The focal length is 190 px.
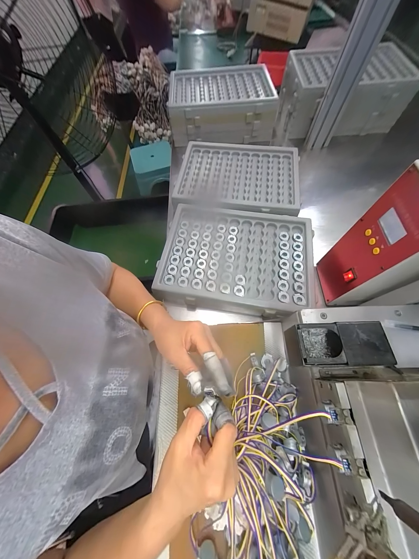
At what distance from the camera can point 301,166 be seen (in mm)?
797

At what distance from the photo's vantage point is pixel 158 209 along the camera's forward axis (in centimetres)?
89.5

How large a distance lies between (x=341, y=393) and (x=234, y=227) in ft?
1.451

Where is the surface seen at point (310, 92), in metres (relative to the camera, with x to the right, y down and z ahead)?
(0.367, -0.680, 0.684)

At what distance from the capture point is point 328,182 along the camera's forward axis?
74.8 centimetres

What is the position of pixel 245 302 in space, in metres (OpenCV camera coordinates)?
(0.085, 0.054, 0.444)

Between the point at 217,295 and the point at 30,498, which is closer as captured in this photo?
the point at 30,498

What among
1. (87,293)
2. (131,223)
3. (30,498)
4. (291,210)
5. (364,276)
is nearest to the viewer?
(30,498)

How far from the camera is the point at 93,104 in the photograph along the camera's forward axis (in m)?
1.498

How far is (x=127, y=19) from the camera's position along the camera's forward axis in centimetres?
153.7

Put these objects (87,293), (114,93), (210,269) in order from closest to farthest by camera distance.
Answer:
(87,293), (210,269), (114,93)

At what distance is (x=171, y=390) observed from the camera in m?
0.388

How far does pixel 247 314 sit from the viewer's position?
51.4 centimetres

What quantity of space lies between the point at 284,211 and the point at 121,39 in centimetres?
251.5

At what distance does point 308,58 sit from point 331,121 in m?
0.343

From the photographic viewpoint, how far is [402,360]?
301mm

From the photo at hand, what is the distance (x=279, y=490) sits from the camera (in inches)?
10.08

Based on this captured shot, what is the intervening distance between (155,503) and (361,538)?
0.165m

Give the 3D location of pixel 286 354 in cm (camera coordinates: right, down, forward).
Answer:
(16.6, 16.2, 40.8)

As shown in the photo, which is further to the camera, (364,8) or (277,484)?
(364,8)

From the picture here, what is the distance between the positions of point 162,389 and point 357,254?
48.4 centimetres

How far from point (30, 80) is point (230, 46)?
141.1cm

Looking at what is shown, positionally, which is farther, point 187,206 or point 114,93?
point 114,93
